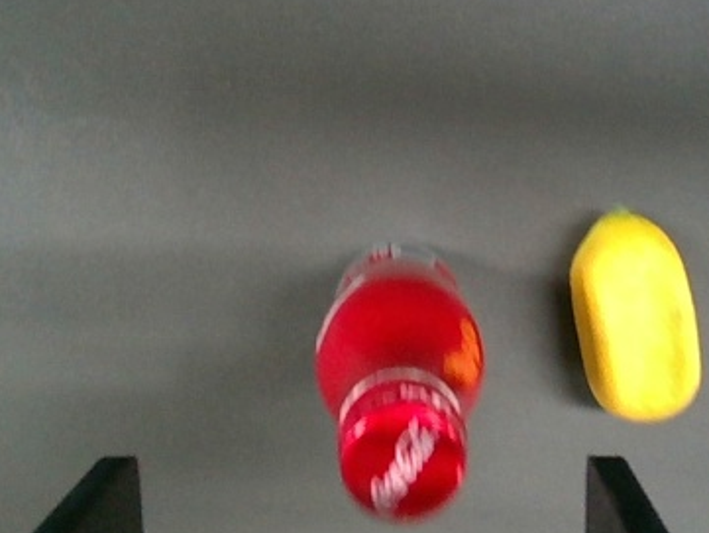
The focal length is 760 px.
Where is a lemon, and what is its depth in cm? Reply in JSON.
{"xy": [633, 317], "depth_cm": 29.5}
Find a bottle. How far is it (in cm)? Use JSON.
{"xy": [399, 406], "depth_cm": 16.2}
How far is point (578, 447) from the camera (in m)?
0.340
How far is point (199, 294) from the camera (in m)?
0.330
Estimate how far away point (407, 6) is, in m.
0.328
